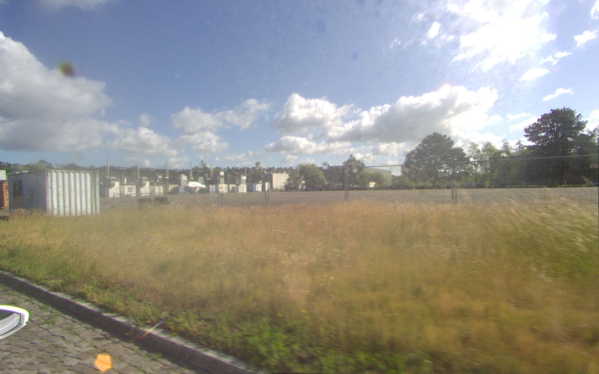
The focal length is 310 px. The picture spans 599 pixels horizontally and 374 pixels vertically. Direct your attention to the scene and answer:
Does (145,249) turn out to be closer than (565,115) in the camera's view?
Yes

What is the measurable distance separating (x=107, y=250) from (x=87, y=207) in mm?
13832

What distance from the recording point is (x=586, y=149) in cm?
6983

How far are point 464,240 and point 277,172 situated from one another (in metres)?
8.35

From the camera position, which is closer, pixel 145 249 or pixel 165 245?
pixel 145 249

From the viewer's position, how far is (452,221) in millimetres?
5696

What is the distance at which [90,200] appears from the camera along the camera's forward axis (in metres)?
17.2

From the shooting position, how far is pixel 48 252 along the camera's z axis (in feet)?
20.5

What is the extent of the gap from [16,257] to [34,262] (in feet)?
4.67

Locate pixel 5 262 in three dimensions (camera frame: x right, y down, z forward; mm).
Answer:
(-5870, 1343, 6108)

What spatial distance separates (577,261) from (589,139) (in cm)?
9444

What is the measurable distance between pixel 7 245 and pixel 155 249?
181 inches

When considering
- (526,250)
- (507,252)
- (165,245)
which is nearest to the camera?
(526,250)

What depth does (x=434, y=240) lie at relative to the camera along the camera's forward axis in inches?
215

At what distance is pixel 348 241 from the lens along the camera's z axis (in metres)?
4.60

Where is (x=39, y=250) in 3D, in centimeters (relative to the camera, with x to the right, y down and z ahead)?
(-563, 120, 663)

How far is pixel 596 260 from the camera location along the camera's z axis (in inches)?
140

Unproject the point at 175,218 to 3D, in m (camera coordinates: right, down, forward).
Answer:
(-4.30, 0.85, 10.58)

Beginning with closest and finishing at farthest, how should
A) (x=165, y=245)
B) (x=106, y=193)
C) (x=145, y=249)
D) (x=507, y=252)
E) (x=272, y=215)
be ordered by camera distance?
(x=507, y=252) → (x=145, y=249) → (x=165, y=245) → (x=272, y=215) → (x=106, y=193)

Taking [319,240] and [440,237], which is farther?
[440,237]

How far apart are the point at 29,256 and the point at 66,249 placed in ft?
2.42

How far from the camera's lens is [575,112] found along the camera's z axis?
73.2 m

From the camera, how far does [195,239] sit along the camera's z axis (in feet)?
23.1
